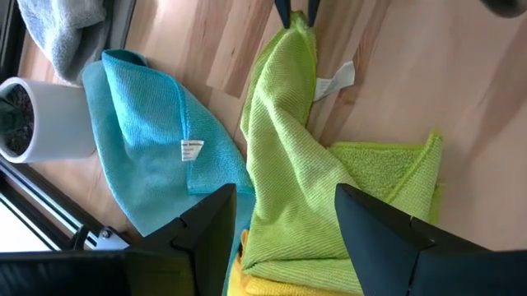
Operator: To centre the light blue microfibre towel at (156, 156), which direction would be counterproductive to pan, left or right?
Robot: right
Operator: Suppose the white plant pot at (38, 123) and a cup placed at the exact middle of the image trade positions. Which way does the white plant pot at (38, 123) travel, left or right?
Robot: right
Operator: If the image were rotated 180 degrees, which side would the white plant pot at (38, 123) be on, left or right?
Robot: right
